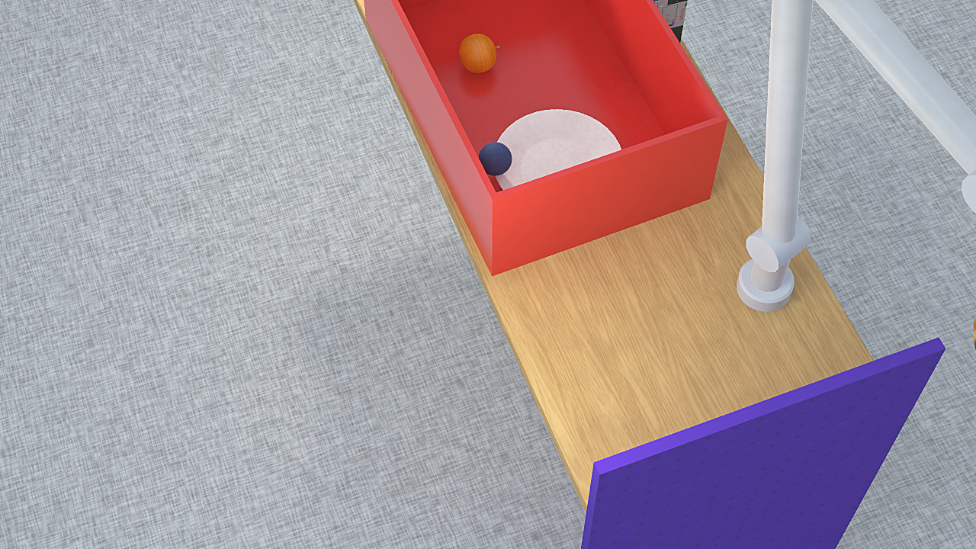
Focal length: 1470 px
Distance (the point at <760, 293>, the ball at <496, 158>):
0.48 m
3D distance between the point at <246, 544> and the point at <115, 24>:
1.39 m
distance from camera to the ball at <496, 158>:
2.44 m
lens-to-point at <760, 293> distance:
2.35 m
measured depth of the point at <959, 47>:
3.51 m
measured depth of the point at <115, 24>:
3.55 m
